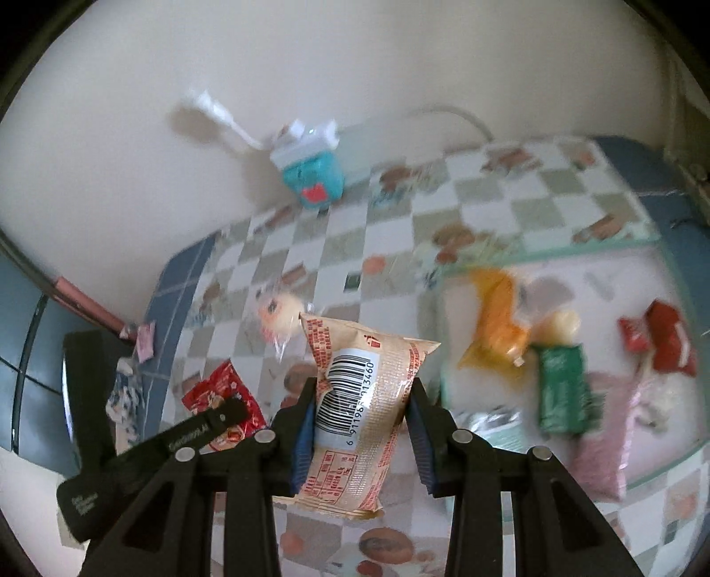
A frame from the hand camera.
The spot at pixel (429,421) and the spot at pixel (131,316): which is further from the camera? Format: JSON
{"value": "spot at pixel (131,316)"}
The spot at pixel (559,376) and the spot at pixel (188,250): which is further from the camera? Format: JSON
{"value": "spot at pixel (188,250)"}
The spot at pixel (306,457) and the spot at pixel (256,127): which is further from the camera? Format: JSON
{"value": "spot at pixel (256,127)"}
Does the spot at pixel (353,365) sit beyond the 1.9 inches mark from the camera? Format: JSON
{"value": true}
Measure how far the spot at pixel (353,365) and the spot at pixel (188,250) are from each other. (Unit: inches) Format: JSON
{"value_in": 28.8}
Between the spot at pixel (256,127) and the spot at pixel (131,316), how far is it in inches? Format: JSON
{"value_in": 52.5}
How far from the spot at pixel (559,376) is the spot at pixel (306,457) in inches? Format: JSON
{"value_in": 7.7}
